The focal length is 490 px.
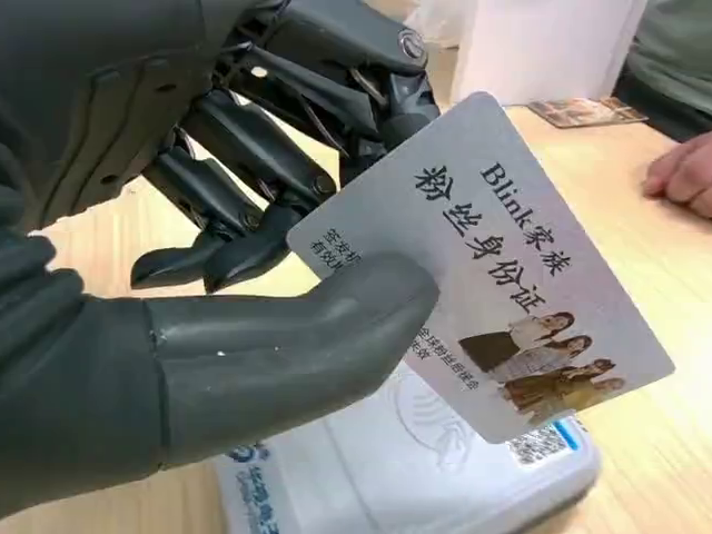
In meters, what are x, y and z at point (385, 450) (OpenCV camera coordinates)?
(0.010, 0.064, 0.167)

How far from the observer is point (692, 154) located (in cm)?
35.3

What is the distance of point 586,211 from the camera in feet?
1.131

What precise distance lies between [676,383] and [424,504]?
0.159 metres

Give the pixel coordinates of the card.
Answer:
(497, 268)

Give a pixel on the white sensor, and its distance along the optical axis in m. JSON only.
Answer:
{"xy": [408, 468], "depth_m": 0.162}

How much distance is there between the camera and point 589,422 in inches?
8.22

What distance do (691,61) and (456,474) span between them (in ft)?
2.207

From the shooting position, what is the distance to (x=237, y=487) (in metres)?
0.157

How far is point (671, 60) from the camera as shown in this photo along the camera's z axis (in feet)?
1.994

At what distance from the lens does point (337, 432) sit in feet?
0.561

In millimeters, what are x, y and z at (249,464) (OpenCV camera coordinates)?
(-35, 66, 163)

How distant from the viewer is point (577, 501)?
169mm

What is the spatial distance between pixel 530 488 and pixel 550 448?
1.7cm

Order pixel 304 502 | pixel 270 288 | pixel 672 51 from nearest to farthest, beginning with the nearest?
pixel 304 502, pixel 270 288, pixel 672 51

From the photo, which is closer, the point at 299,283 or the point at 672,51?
the point at 299,283

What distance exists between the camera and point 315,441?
168 mm

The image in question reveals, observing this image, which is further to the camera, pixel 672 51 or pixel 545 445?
pixel 672 51

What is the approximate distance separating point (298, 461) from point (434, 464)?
0.046m
